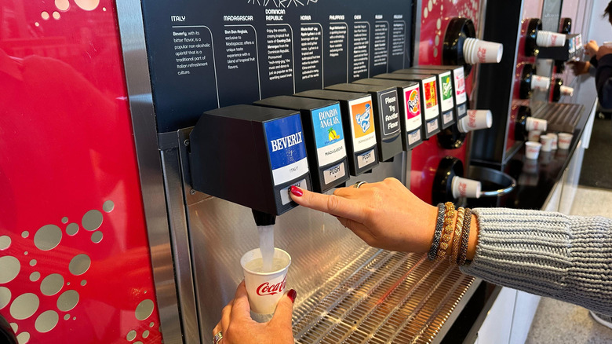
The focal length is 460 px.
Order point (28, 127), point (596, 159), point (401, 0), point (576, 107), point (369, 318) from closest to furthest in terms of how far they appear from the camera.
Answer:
point (28, 127), point (369, 318), point (401, 0), point (576, 107), point (596, 159)

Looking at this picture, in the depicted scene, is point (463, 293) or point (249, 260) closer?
point (249, 260)

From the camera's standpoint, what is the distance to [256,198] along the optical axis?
0.69 meters

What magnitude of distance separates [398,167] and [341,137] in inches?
24.8

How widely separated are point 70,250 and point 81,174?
108mm

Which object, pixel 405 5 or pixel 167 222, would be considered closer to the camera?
pixel 167 222

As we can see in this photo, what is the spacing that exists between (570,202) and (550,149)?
3.07 ft

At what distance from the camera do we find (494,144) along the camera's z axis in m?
1.96

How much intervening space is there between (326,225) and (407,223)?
0.38 metres

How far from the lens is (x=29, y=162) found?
57 centimetres

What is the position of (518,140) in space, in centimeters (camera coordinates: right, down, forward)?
(109, -16, 233)

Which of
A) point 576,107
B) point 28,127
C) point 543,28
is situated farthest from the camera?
point 576,107

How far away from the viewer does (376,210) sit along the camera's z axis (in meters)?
0.76

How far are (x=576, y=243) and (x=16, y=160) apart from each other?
2.79 ft

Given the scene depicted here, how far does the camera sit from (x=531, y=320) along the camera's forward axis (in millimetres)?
2170

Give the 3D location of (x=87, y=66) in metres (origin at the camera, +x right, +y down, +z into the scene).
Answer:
(-0.29, -0.14, 0.60)

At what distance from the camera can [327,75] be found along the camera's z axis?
1039 millimetres

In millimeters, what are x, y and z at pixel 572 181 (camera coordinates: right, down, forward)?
(1749, 59, 2990)

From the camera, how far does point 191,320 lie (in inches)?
33.0

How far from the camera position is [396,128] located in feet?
3.15

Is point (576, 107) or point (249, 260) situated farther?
point (576, 107)

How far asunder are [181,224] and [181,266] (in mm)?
78

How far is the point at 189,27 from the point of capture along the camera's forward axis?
73 centimetres
